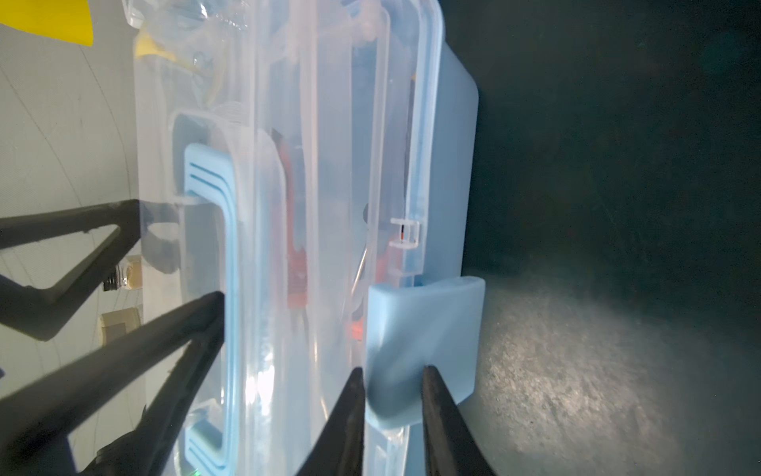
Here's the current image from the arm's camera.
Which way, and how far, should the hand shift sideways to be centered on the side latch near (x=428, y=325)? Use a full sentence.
The side-to-side move that centers the gripper on the side latch near (x=428, y=325) is 1.6 cm to the right.
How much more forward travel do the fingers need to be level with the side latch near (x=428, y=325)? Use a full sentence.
Measured along the approach axis, the fingertips are short of the side latch near (x=428, y=325) by 0.9 cm.
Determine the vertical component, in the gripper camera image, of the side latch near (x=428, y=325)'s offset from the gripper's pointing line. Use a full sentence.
In end-effector coordinates, the vertical delta from the gripper's pointing axis to the side latch near (x=428, y=325) is 1.9 cm up.
